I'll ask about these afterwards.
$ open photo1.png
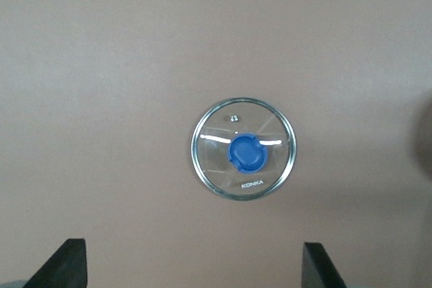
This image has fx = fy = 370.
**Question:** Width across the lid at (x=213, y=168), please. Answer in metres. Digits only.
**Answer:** 0.174

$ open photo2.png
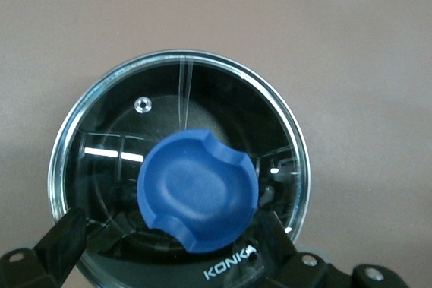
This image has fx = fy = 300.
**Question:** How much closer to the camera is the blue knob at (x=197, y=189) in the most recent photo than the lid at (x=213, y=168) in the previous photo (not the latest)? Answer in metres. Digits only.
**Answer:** 0.468

